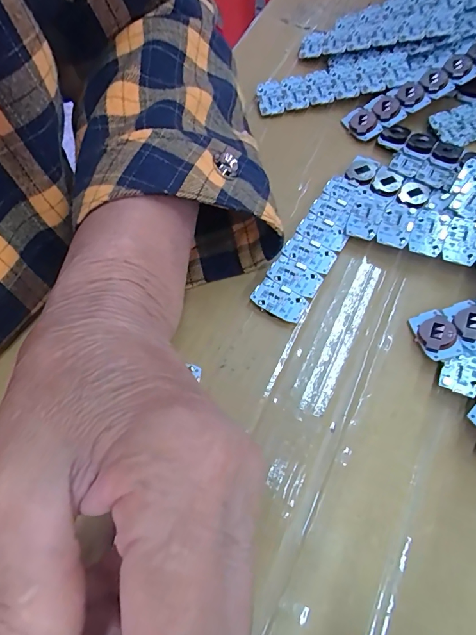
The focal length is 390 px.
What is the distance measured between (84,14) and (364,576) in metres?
0.290

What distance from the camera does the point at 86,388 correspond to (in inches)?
4.18

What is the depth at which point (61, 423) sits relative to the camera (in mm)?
104

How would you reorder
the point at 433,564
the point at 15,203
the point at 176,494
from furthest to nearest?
the point at 15,203 > the point at 433,564 > the point at 176,494

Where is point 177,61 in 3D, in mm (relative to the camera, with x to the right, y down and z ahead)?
(-32, -136, 209)

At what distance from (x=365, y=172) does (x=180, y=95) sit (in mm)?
129

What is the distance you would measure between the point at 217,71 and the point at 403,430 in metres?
0.223

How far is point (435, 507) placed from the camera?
181mm

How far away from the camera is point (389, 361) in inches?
8.36

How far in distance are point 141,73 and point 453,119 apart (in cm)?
21.4

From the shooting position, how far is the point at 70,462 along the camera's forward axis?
104 mm

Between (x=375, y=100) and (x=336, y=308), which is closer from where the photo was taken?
(x=336, y=308)

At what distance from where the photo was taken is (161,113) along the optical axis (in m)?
0.187

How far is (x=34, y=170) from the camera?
0.182 metres

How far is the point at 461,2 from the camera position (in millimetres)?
291

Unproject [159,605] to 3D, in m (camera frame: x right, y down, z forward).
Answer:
(-0.017, 0.060, 0.083)

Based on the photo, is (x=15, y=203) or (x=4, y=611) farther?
(x=15, y=203)

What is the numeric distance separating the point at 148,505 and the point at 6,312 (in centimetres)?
15.5

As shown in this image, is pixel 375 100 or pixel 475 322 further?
pixel 375 100

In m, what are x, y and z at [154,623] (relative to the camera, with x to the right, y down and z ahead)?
(-0.017, 0.064, 0.082)

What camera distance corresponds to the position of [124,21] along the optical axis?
20.6cm

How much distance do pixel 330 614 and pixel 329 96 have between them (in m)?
0.309

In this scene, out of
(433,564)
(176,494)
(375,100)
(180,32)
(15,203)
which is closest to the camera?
(176,494)
